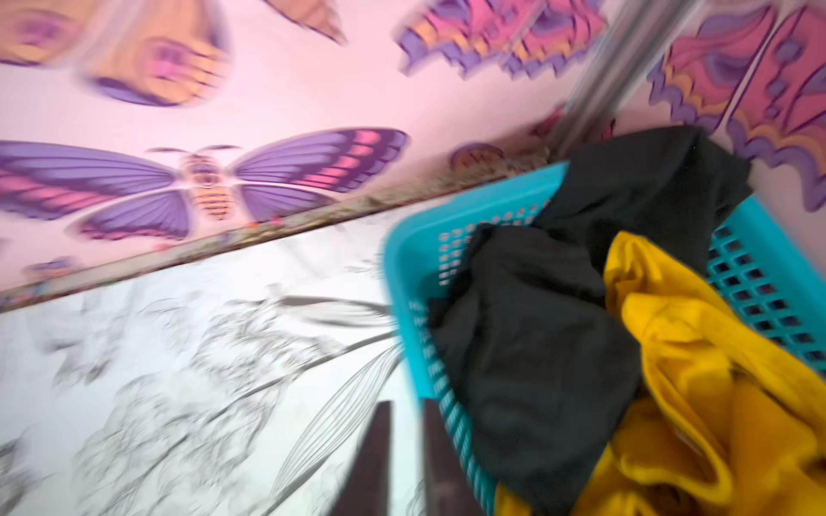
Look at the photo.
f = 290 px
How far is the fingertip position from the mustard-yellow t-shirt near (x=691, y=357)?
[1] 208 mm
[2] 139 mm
[1] 208 mm
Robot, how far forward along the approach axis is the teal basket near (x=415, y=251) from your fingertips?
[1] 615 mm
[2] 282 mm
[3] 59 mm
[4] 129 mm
[4] 129 mm
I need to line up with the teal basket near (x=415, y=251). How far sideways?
Right: 5 mm.
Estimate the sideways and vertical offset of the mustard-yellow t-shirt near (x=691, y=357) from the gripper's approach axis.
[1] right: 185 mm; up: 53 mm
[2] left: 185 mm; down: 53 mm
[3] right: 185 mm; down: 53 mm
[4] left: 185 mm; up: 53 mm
[3] right: 185 mm; down: 53 mm
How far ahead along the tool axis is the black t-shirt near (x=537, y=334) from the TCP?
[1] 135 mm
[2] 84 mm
[2] 84 mm
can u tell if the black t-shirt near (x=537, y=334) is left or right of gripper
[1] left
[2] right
[2] right
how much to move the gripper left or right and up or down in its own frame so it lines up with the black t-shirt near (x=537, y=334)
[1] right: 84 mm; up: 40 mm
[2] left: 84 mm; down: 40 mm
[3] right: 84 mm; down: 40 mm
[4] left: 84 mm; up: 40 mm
[3] right: 84 mm; down: 40 mm
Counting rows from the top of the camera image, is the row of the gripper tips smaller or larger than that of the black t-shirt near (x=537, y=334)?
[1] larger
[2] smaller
[1] larger
